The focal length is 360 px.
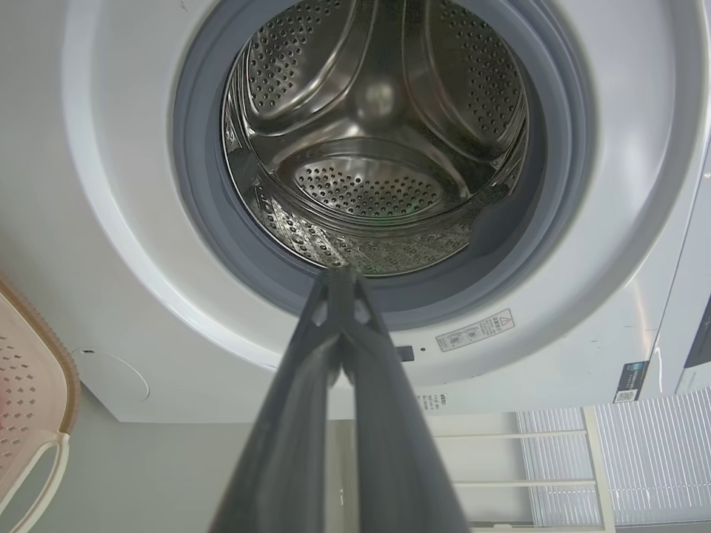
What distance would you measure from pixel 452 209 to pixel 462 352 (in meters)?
0.398

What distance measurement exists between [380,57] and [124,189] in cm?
45.0

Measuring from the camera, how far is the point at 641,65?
24.4 centimetres

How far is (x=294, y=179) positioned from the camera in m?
0.724

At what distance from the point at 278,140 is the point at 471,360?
0.517 metres

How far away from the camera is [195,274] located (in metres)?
0.387

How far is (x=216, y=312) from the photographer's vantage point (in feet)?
1.359

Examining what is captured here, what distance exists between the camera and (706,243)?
0.300 m

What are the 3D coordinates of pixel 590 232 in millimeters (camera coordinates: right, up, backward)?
(202, 30, -317)

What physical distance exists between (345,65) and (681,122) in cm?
48.7

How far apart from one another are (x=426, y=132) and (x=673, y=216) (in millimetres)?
439

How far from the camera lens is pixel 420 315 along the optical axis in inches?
15.20

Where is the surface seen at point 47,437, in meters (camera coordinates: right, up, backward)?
(-0.308, -0.172, -0.349)

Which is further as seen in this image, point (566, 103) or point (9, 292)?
point (9, 292)

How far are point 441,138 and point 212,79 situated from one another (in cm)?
47.2

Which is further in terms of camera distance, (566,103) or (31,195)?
(31,195)

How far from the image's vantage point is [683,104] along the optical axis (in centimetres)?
24.7

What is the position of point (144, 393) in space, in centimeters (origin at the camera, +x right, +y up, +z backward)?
(-29.0, -17.5, -49.4)

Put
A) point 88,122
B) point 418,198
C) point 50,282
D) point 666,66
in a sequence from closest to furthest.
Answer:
point 666,66
point 88,122
point 50,282
point 418,198

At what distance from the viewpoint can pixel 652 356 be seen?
1.215 feet

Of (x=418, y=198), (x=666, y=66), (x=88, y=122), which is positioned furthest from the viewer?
(x=418, y=198)

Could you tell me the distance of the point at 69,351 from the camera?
0.457 m
